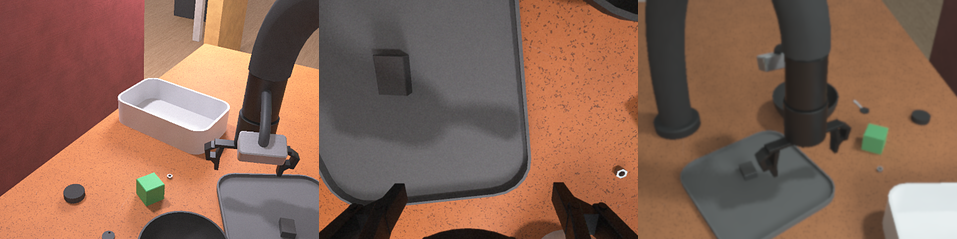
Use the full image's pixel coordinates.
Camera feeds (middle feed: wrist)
From the wrist cam's point of view, where is the block at (392,74) relative to the gripper's aim, horizontally and vertically? Use a full sentence.
Answer:
In its own frame, the gripper should go toward the block at (392,74) by 2.7 in to the left and 2.9 in up.
Suppose you drive the end effector forward by 1.3 in. Would you still come up short of the block at (392,74)?
Answer:
yep
